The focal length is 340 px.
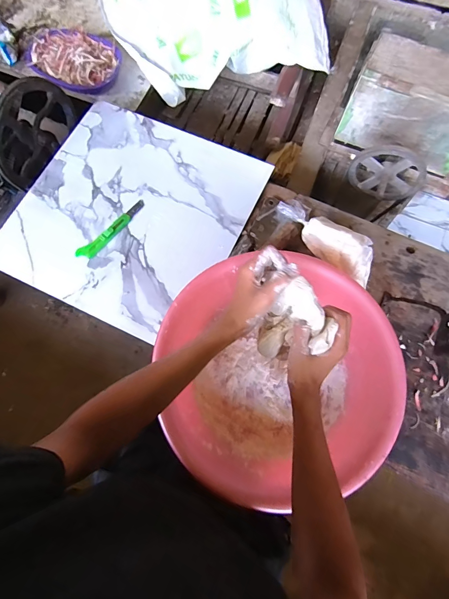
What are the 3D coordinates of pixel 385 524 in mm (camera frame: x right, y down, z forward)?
(660, 919, 1385)

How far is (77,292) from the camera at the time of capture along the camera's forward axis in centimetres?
71.3

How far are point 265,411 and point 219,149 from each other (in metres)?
0.608

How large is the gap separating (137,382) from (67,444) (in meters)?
0.097

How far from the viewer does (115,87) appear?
1.171 m

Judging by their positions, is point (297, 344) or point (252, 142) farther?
point (252, 142)

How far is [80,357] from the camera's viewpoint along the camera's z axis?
1.507 meters

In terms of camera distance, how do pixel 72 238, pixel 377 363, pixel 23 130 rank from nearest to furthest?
1. pixel 377 363
2. pixel 72 238
3. pixel 23 130

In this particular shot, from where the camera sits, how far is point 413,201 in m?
1.655

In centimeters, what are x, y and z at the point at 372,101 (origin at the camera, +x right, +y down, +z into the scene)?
(38.8, -51.9, 88.8)

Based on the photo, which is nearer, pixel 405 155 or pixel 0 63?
pixel 405 155

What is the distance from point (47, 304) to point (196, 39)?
1.214 meters

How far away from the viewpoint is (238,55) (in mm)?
1090

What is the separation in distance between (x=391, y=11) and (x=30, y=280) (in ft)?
5.369

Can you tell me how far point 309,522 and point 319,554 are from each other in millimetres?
31

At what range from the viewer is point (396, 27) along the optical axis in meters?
1.330

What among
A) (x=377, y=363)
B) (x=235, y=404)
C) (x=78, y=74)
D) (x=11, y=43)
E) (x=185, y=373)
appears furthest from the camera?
(x=11, y=43)

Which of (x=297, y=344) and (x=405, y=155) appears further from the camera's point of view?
(x=405, y=155)

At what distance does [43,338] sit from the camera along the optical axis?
1513mm

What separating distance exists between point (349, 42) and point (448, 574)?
2.092 meters

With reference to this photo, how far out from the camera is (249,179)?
799 mm

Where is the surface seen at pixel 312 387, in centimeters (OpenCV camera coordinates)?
(12.3, 12.4, 47.5)

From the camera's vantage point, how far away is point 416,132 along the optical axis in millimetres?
923
